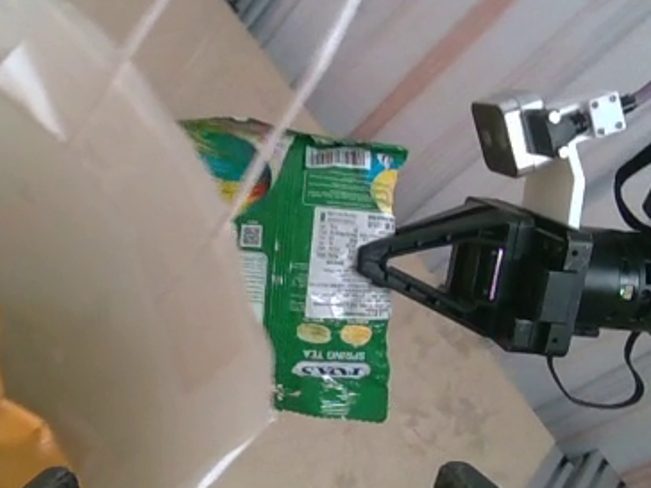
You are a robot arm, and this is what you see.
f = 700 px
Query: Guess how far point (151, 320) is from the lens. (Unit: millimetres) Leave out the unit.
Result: 255
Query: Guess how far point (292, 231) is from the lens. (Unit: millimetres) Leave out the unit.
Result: 376
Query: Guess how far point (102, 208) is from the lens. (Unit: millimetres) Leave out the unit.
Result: 264
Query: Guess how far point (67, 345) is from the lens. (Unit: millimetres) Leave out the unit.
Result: 296
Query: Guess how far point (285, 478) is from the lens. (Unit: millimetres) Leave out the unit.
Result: 521
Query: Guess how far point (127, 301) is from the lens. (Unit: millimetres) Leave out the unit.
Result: 265
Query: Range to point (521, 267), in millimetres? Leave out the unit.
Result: 372
